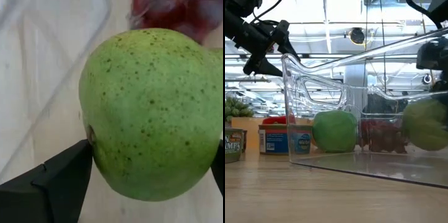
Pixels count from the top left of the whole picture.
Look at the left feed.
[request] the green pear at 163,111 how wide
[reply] 63 millimeters
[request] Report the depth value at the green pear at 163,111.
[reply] 71 millimeters
